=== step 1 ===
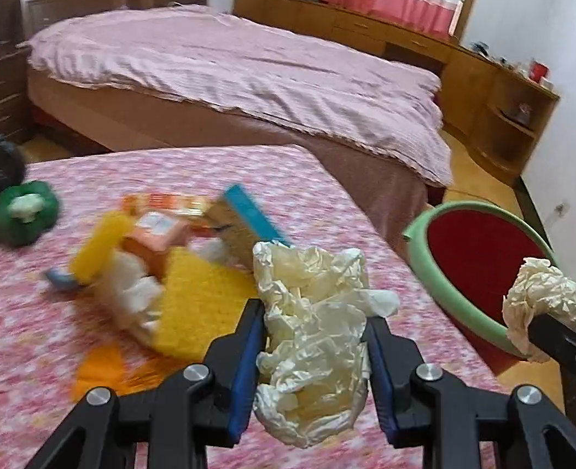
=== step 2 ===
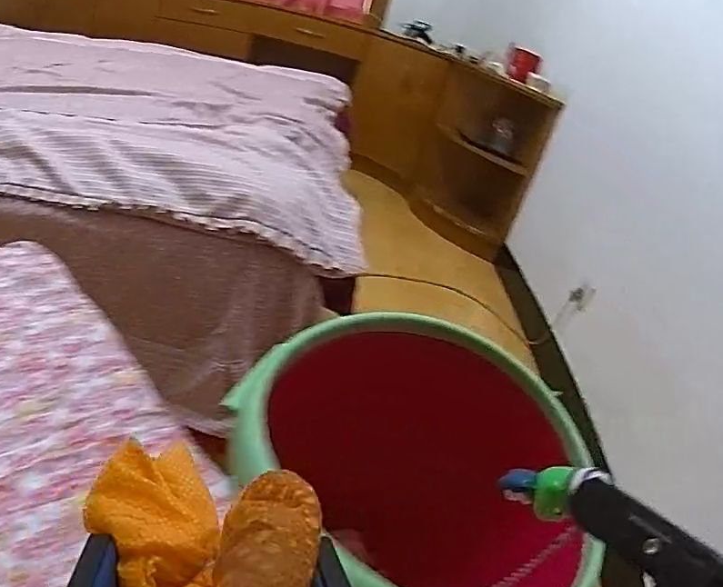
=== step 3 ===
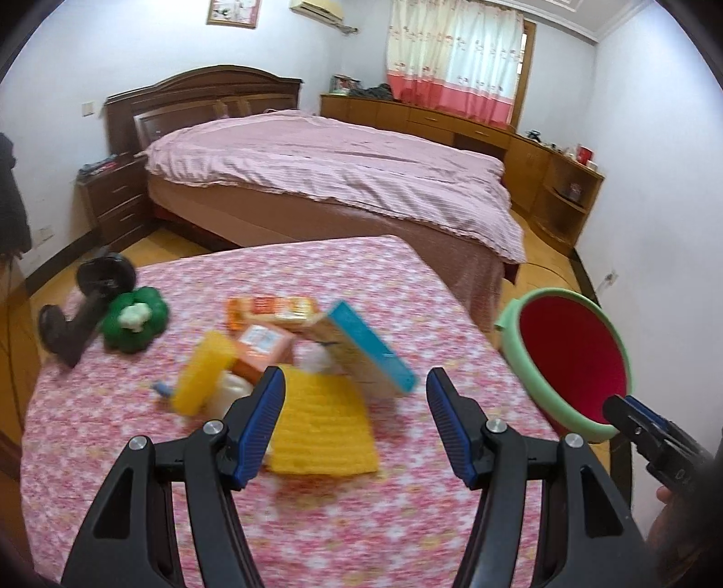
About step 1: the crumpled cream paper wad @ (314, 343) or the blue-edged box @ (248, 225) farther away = blue-edged box
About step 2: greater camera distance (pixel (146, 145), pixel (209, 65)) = pixel (209, 65)
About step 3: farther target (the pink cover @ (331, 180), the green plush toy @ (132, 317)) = pink cover
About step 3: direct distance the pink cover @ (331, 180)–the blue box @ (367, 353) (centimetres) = 86
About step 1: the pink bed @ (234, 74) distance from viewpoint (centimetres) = 101
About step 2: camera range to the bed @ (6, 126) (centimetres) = 78
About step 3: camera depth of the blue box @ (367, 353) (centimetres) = 19
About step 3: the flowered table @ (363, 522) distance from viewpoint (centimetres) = 15
